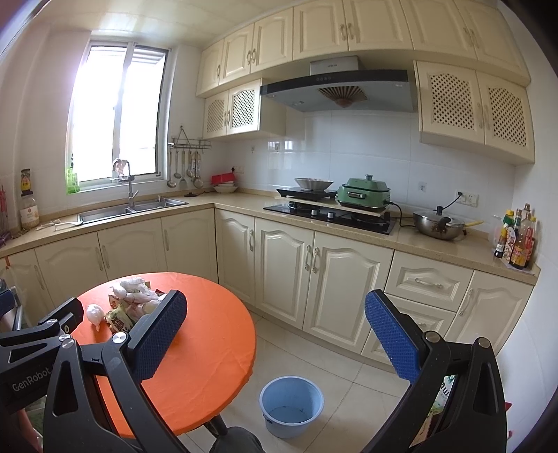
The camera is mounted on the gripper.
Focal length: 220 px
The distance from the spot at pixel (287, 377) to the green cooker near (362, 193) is 83.0 cm.
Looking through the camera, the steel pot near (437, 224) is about 75.7 cm away.
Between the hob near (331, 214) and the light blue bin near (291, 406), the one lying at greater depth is the hob.
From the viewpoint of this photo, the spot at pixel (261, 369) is 94.3 cm away.
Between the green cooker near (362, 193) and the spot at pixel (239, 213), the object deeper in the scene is the spot at pixel (239, 213).
